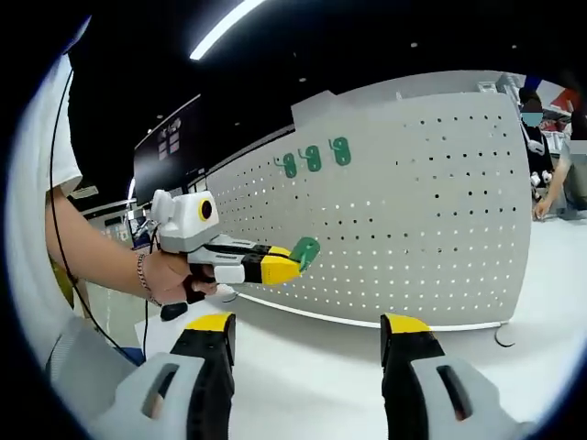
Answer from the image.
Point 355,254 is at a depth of 308 millimeters.
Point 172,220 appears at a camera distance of 184 millimeters.
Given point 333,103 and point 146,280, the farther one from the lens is point 333,103.
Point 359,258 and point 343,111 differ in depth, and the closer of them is point 359,258.
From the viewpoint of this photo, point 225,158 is 4202 millimeters away.
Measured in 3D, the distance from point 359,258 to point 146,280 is 314 millimeters.
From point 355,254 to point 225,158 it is 4682 millimeters.
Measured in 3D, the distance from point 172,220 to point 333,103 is 3042 millimeters.
